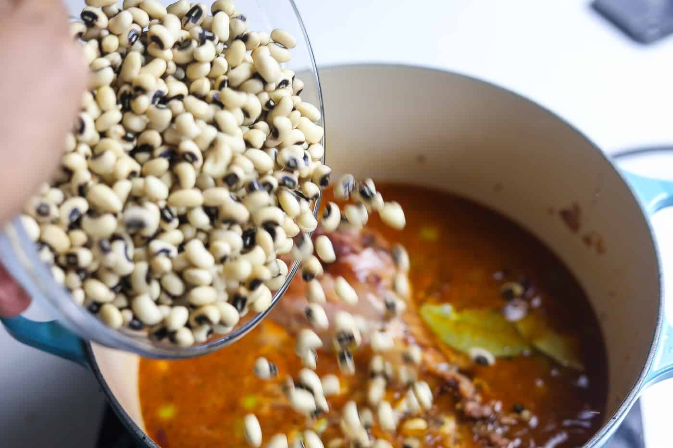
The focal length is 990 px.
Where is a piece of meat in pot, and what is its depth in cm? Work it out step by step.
Pixel: (358, 273)
Edges: (284, 327), (390, 256)
Size in pixels = √((390 − 284)² + (327 − 256)²) = 128 px
True size ≈ 5.5 cm
Distance from the camera = focal length × true size ÷ size in pixels = 990 × 5.5 ÷ 128 = 42.5 cm
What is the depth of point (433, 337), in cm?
43.2
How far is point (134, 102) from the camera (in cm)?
32.9
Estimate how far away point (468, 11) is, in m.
0.533
